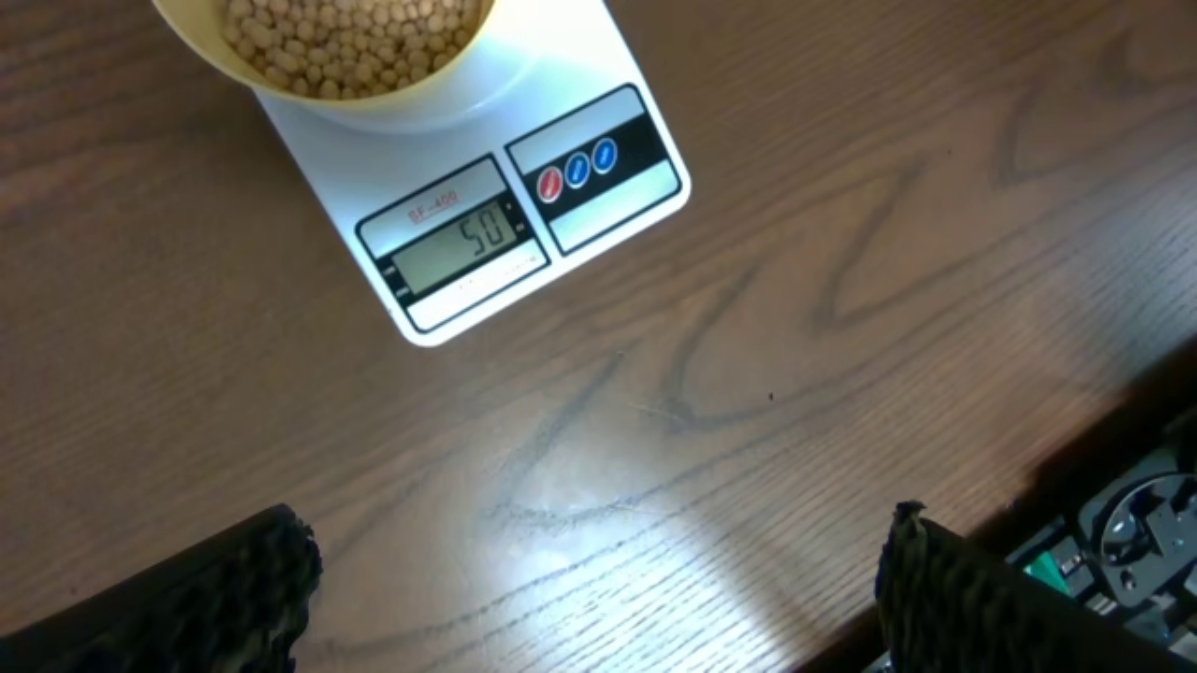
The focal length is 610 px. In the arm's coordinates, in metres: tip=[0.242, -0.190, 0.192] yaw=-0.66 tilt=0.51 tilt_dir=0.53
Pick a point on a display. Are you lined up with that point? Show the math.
Display: at (472, 240)
Spot straight below the gripper: (516, 413)
Gap right in the image ≈ -0.021 m
Gap up in the image ≈ 0.080 m
Image right, in the arm's axes = (cos(yaw), sin(yaw)) = (cos(-0.66), sin(-0.66)) = (0.790, -0.613)
Image up, in the arm's axes = (-sin(yaw), cos(yaw)) = (0.613, 0.790)
Move = gap right · image right + gap up · image up = -0.021 · (0.790, -0.613) + 0.080 · (0.613, 0.790) = (0.032, 0.076) m
New position = tip + move = (0.242, -0.190) + (0.032, 0.076) = (0.274, -0.114) m
Length of the move = √(0.032² + 0.076²) = 0.082 m
Lined up (within 0.02 m)? 0.082 ≥ 0.02, so no
